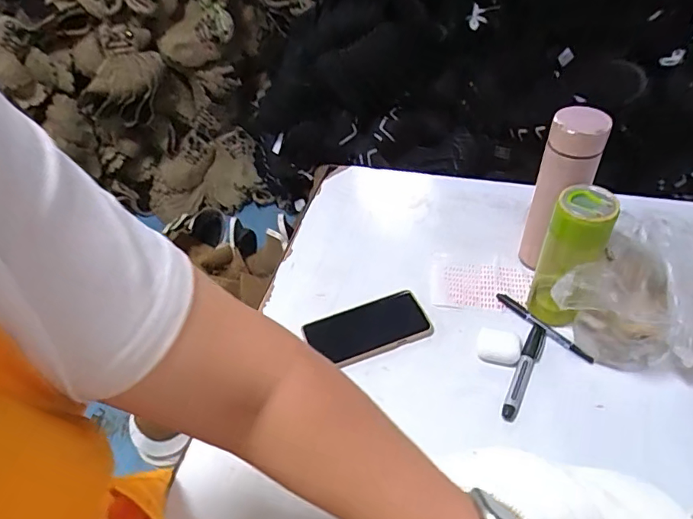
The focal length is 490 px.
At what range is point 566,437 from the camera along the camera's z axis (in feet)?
1.815

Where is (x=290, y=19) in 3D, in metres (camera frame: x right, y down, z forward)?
(-0.226, -0.967, 1.988)

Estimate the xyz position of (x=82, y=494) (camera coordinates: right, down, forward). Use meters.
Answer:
(-0.129, 0.115, 0.241)

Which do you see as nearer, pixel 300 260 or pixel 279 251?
pixel 300 260

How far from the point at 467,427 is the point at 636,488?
18.3 centimetres

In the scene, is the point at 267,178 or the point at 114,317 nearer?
the point at 114,317

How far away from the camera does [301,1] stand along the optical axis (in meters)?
2.003

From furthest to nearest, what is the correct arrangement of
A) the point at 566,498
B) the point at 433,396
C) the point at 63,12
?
the point at 63,12 → the point at 433,396 → the point at 566,498

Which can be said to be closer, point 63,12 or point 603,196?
point 603,196

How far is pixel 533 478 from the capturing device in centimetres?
41.2

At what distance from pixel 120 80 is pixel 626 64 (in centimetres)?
180.5

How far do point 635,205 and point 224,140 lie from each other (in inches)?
69.12

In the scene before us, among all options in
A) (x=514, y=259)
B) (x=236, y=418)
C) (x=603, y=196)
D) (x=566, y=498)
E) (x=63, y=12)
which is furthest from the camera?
(x=63, y=12)

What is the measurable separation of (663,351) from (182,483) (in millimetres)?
585

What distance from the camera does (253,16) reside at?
211.4cm

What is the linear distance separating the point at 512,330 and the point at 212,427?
45.7 centimetres

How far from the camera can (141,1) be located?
186.6cm

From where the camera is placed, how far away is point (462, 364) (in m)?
0.626

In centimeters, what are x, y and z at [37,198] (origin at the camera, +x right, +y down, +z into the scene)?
(-12.8, -2.5, 20.4)

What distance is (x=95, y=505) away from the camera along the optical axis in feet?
0.820

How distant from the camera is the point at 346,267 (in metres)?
0.757

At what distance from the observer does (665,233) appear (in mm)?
611

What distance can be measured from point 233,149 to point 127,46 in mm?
557
